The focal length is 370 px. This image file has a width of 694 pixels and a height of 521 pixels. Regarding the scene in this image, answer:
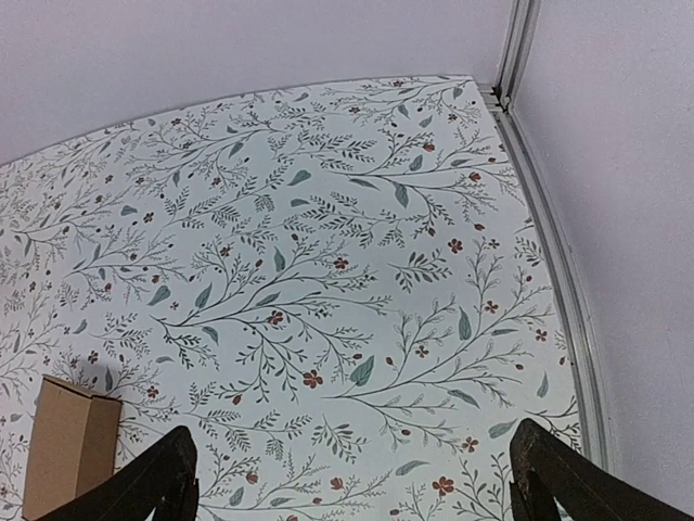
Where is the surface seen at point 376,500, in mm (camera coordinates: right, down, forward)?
(26, 220, 286)

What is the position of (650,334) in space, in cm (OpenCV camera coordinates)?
(28.2, 7.2, 26.1)

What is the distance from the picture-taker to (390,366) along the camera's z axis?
34.4 cm

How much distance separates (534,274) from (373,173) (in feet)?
0.745

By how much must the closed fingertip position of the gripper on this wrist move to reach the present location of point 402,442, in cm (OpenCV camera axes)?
(4.9, 11.7, 21.7)

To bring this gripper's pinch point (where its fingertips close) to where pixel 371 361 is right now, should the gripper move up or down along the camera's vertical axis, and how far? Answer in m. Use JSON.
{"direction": "down", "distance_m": 0.048}

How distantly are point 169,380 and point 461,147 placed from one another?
1.497ft

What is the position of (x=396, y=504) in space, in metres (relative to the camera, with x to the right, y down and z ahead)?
(0.043, 0.223, 0.283)

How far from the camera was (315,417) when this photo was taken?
32.7 centimetres

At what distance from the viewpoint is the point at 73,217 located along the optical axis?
47.5 centimetres

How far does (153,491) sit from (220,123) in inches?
21.73

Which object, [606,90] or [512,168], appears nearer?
[606,90]

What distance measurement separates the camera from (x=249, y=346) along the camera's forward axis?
36.4 cm

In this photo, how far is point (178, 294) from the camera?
39.7cm

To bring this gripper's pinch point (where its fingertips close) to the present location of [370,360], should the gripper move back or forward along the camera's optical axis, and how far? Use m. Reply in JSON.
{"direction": "forward", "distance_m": 0.255}

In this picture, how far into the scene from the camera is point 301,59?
0.512 metres

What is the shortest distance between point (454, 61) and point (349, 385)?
500 millimetres

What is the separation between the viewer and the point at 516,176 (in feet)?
1.447

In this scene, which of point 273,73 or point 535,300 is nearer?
point 535,300

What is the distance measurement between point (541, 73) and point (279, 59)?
0.392 meters

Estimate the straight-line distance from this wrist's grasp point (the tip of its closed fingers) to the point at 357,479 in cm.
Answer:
25.3

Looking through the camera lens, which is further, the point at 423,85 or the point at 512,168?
the point at 423,85

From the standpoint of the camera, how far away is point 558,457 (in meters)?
0.068

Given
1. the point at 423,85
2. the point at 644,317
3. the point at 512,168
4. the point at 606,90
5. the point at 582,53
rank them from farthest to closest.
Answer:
the point at 423,85
the point at 512,168
the point at 582,53
the point at 606,90
the point at 644,317

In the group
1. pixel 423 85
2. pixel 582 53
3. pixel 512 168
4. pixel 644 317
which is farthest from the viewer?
pixel 423 85

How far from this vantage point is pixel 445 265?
1.273 feet

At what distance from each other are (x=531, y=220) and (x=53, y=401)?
0.583 metres
